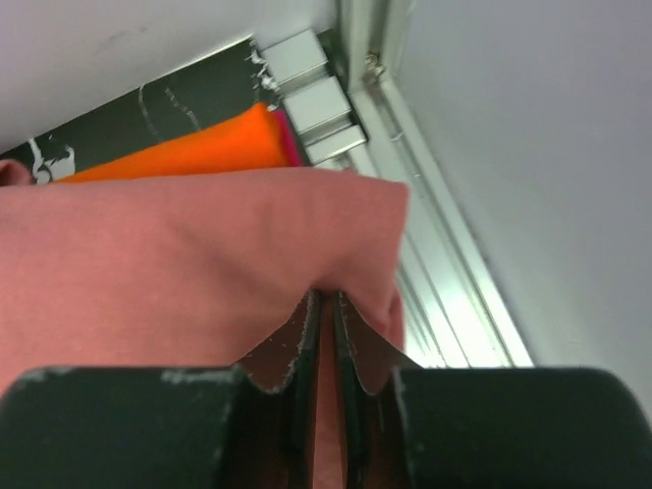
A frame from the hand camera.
* **Euclidean distance the spot at (238, 252) to the spot at (72, 238) (cm):** 6.2
* **distance from camera to the spot at (288, 217) (cm):** 14.1
* **the spot at (136, 292) depth (cm):** 14.3
* **direct distance the spot at (333, 299)–the spot at (288, 217) (cm):** 3.3
* **estimated 3D distance, the spot at (168, 164) to the spot at (223, 225) (cm):** 3.7
